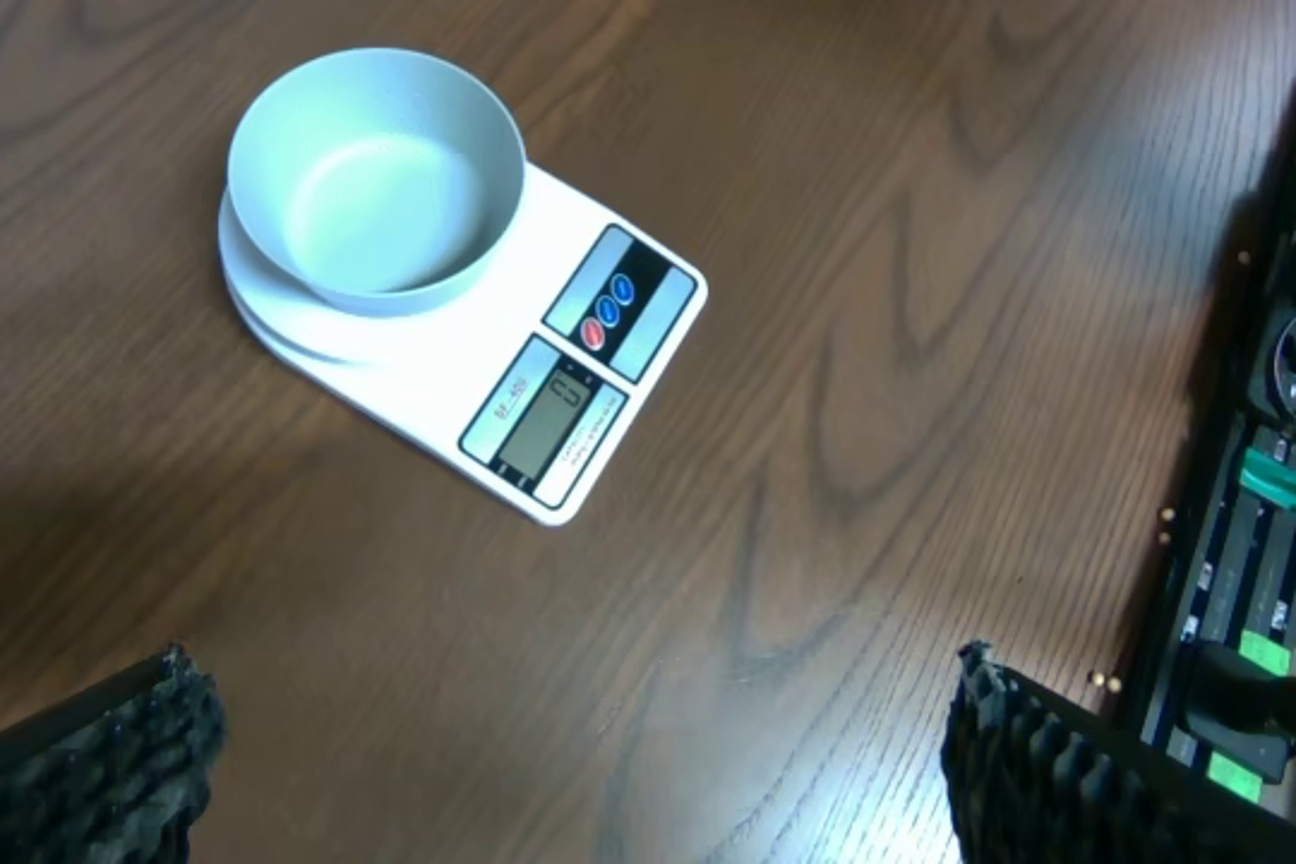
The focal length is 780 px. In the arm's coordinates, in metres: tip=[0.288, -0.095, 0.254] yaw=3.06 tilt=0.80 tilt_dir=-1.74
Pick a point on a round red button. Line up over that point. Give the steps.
Round red button: at (591, 332)
Where the gripper would land: (528, 707)
Offset right in the image ≈ 0.024 m
Offset up in the image ≈ 0.172 m
Image right, in the arm's axes = (cos(yaw), sin(yaw)) = (cos(3.06), sin(3.06)) = (-0.997, 0.082)
Image up, in the arm's axes = (-sin(yaw), cos(yaw)) = (-0.082, -0.997)
Move = offset right * image right + offset up * image up = 0.024 * (-0.997, 0.082) + 0.172 * (-0.082, -0.997) = (-0.038, -0.170) m
New position = tip + move = (0.288, -0.095) + (-0.038, -0.170) = (0.250, -0.265) m
Length of the move = sqrt((-0.038)^2 + (-0.170)^2) = 0.174 m
Lined up to begin with (within 0.02 m)? 0.174 >= 0.02, so no
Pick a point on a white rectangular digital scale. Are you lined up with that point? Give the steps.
White rectangular digital scale: at (505, 375)
Where the gripper would land: (528, 707)
Offset right in the image ≈ -0.017 m
Offset up in the image ≈ 0.145 m
Image right, in the arm's axes = (cos(yaw), sin(yaw)) = (cos(3.06), sin(3.06)) = (-0.997, 0.082)
Image up, in the arm's axes = (-sin(yaw), cos(yaw)) = (-0.082, -0.997)
Move = offset right * image right + offset up * image up = -0.017 * (-0.997, 0.082) + 0.145 * (-0.082, -0.997) = (0.005, -0.146) m
New position = tip + move = (0.288, -0.095) + (0.005, -0.146) = (0.293, -0.241) m
Length of the move = sqrt(0.005^2 + (-0.146)^2) = 0.146 m
Lined up (within 0.02 m)? 0.146 >= 0.02, so no
